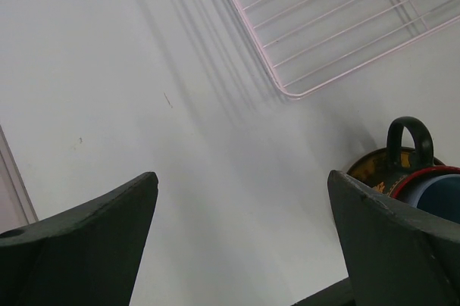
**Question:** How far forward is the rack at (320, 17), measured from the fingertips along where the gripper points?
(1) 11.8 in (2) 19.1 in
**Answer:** 1

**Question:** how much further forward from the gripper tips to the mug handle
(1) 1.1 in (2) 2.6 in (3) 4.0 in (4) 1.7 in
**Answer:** 3

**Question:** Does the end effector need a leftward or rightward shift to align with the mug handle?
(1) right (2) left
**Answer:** 1

